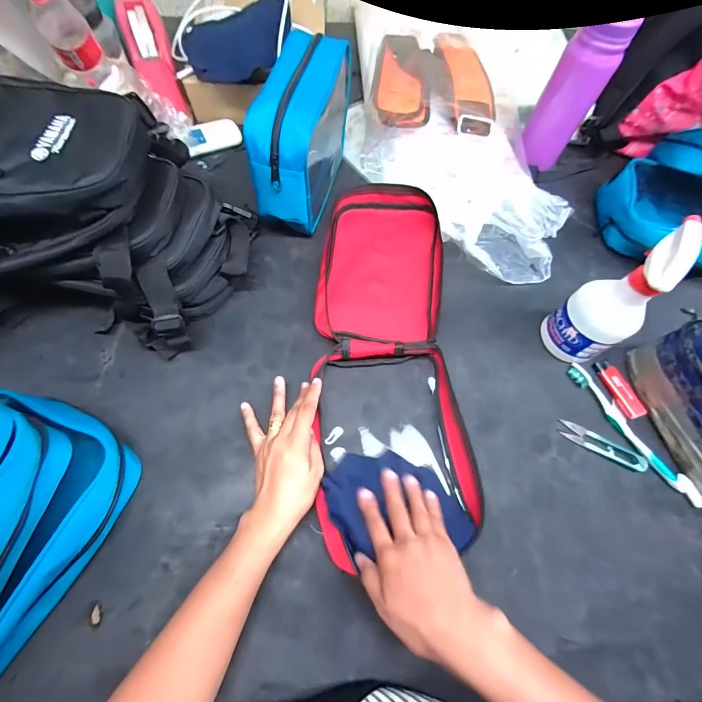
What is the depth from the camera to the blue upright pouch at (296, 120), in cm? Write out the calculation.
Edges: (318, 34), (274, 219)
Physical size parallel to the image plane ≈ 27.7 cm
Size in the image = √((318 - 274)² + (219 - 34)²) = 190 px
Focal length ≈ 350 px
Distance from the camera = focal length · physical size / size in the image = 350 · 27.7 / 190 = 51.0 cm
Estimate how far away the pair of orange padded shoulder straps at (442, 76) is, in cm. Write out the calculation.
Edges: (371, 87), (491, 87)
Physical size parallel to the image plane ≈ 20.0 cm
Size in the image = 491 - 371 = 120 px
Distance from the camera = focal length · physical size / size in the image = 350 · 20.0 / 120 = 58.3 cm
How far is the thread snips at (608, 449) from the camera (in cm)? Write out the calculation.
Edges: (559, 422), (648, 466)
Physical size parallel to the image plane ≈ 12.2 cm
Size in the image = √((648 - 559)² + (466 - 422)²) = 99 px
Distance from the camera = focal length · physical size / size in the image = 350 · 12.2 / 99 = 43.1 cm
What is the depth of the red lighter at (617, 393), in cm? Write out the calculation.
Edges: (601, 362), (639, 418)
Physical size parallel to the image plane ≈ 8.9 cm
Size in the image = √((639 - 601)² + (418 - 362)²) = 68 px
Distance from the camera = focal length · physical size / size in the image = 350 · 8.9 / 68 = 45.8 cm
